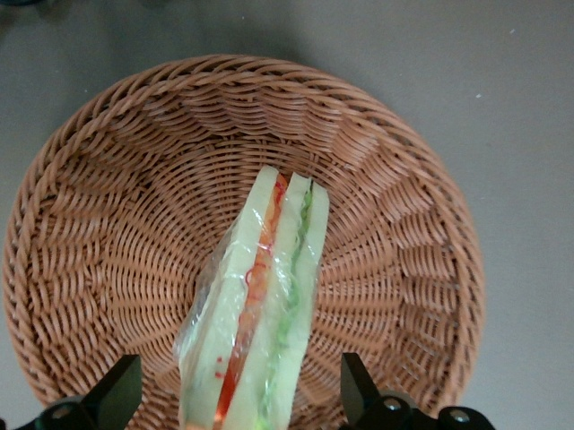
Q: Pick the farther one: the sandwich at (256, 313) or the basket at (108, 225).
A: basket
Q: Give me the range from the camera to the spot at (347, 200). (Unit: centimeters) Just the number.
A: 23.3
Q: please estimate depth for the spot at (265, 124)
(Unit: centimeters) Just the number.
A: 22.0
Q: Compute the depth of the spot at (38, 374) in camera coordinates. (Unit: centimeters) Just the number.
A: 22.4
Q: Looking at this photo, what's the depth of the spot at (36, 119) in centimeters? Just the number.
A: 24.9
